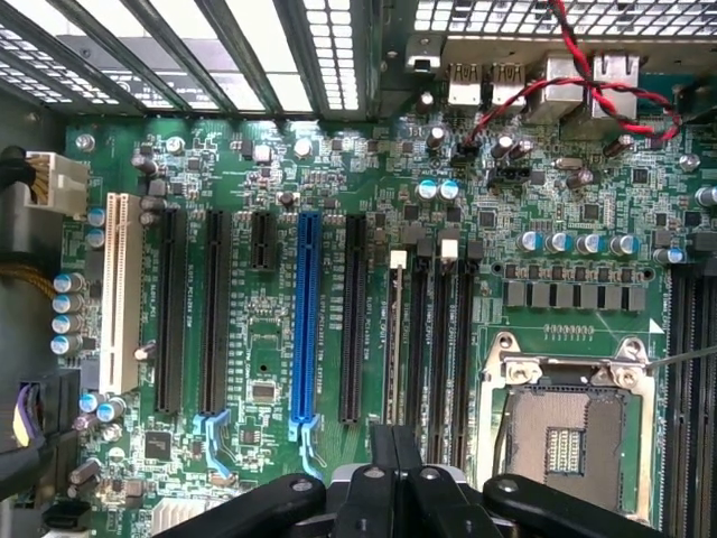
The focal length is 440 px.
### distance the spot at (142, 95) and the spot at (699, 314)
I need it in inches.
roughly 10.1 inches

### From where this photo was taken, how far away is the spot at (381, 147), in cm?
Around 19.9 centimeters.

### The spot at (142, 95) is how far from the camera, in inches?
About 7.2 inches from the camera.

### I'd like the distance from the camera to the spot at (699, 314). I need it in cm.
Somewhere near 19.2 centimeters.

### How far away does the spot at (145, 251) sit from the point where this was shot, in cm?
The camera is 19.9 centimeters from the spot at (145, 251).

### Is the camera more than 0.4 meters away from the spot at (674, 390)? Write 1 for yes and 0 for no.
0

